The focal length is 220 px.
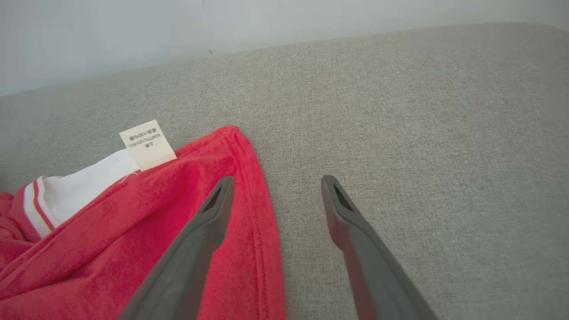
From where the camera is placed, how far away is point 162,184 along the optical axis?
153 mm

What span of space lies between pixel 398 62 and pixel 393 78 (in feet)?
0.09

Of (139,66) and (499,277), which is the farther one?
(139,66)

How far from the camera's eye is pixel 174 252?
6.9cm

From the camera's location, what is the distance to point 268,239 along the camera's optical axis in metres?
0.15

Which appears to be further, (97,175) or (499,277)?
(97,175)

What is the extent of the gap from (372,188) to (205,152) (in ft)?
0.43

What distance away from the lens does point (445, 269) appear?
134 mm

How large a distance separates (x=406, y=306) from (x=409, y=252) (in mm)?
100

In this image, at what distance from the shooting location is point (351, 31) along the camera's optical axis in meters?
0.40

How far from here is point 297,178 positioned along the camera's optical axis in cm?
17.4

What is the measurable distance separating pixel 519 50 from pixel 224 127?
31.3 cm

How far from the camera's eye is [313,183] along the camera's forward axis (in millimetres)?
170

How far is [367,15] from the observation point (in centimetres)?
37.5

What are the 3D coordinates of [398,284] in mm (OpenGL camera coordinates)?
(32, -30, -60)

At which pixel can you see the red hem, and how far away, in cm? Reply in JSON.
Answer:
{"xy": [253, 186], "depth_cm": 16.4}

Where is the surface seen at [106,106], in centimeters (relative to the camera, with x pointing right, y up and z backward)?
(-21.9, 8.8, -26.1)

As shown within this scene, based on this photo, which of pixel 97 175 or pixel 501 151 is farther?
pixel 97 175

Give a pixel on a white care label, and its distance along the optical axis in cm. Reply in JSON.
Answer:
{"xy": [146, 144], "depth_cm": 15.9}
